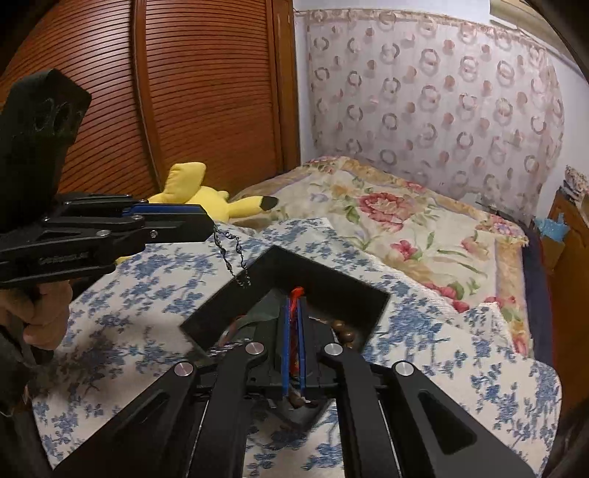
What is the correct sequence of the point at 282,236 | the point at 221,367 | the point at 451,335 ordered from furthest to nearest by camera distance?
the point at 282,236 > the point at 451,335 > the point at 221,367

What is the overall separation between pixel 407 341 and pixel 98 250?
0.25 metres

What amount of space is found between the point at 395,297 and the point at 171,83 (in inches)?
40.94

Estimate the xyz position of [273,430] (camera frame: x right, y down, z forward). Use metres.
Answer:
(-0.016, 0.149, 0.140)

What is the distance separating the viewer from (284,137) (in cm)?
122.5

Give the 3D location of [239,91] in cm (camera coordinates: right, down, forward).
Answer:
(-25.0, -73.6, 85.4)

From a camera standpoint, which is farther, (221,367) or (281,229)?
(281,229)

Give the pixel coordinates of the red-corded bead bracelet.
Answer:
(295, 294)

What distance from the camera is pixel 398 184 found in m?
1.11

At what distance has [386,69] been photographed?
1276mm

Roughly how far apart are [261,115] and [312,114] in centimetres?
114.3

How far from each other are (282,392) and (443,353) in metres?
0.20

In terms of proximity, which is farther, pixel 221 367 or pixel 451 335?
pixel 451 335

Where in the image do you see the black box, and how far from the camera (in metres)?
(324, 279), 0.211 metres

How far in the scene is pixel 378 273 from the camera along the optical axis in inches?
24.17

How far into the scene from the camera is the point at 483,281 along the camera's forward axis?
56.1cm

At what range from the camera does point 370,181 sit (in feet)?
3.78

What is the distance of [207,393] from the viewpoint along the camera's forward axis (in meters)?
0.06

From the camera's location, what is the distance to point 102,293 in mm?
261
